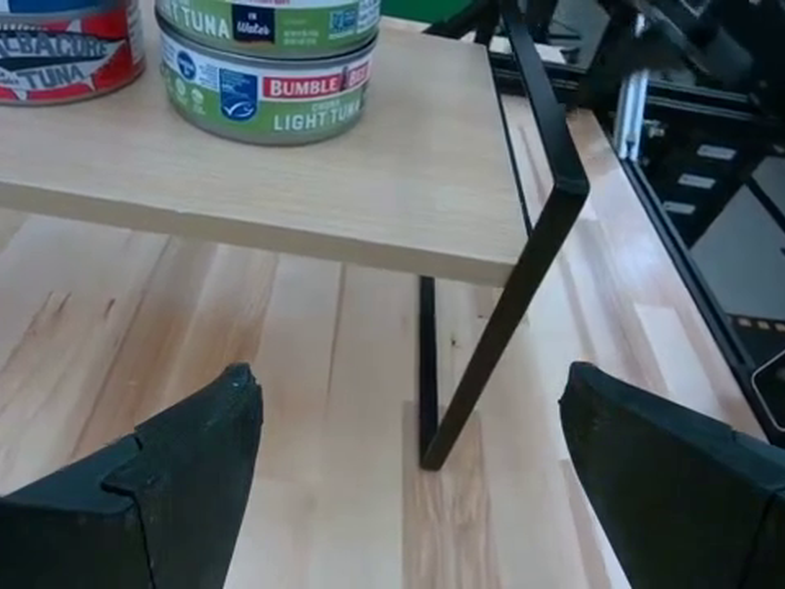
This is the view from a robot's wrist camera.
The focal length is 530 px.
- What distance is the Bumble Bee light tuna can at x=269, y=66 from the robot's fingertips?
- 5.8 in
- How much reach is still needed along the approach axis to get level with the red-labelled can at x=15, y=46?
- 4.9 in
- From the wrist cam's point of view, where is the red-labelled can at x=15, y=46 relative to the gripper's aim, horizontally and vertically?
- 5.6 in to the left / 3.1 in up
